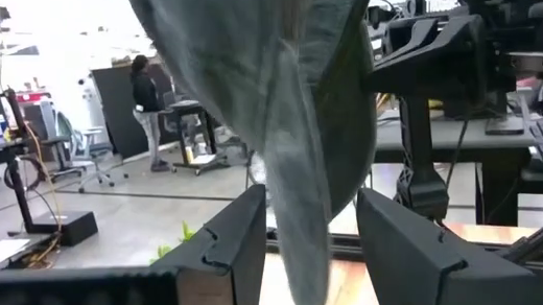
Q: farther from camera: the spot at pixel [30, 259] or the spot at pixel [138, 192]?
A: Looks like the spot at pixel [138, 192].
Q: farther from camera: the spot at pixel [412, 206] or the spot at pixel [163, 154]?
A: Looks like the spot at pixel [163, 154].
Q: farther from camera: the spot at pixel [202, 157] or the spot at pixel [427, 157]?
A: Looks like the spot at pixel [202, 157].
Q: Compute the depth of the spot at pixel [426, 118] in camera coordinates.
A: Close to 0.55 metres.
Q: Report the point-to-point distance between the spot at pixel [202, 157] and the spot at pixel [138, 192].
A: I'd say 0.94 metres.
